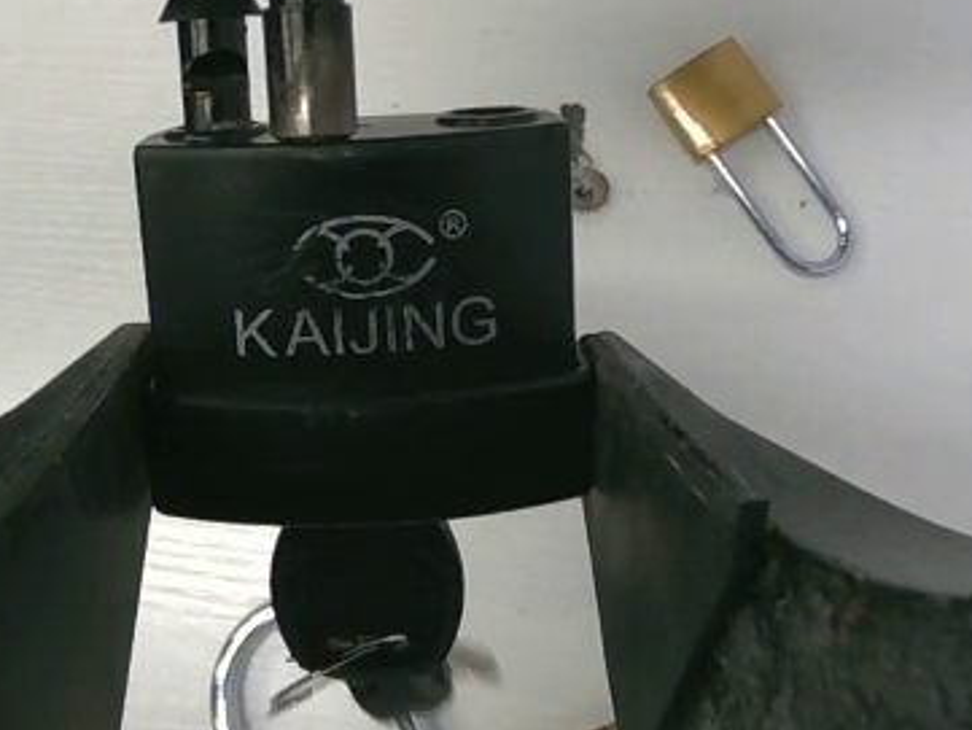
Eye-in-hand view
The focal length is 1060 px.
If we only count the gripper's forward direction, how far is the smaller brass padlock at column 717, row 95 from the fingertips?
approx. 0.146 m

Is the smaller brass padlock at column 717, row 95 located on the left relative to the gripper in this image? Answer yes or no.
no

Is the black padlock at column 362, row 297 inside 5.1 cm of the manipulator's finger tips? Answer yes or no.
yes

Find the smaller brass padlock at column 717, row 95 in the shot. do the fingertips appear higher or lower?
lower

